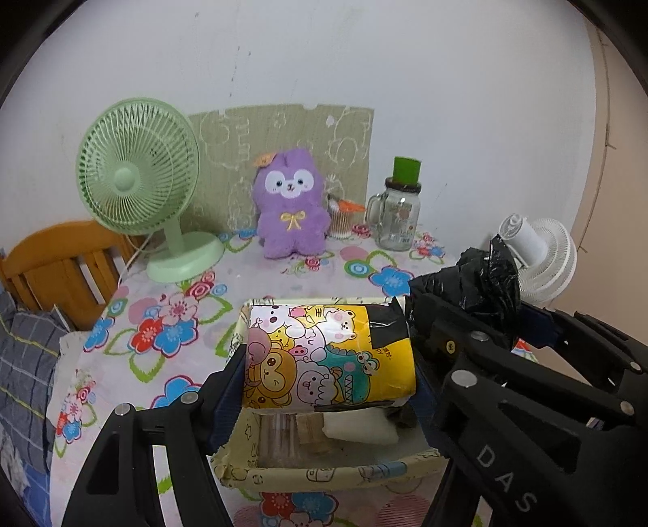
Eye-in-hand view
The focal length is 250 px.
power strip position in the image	can't see any power strip
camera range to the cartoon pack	4 inches
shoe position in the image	can't see any shoe
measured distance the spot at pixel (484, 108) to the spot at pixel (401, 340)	27 inches
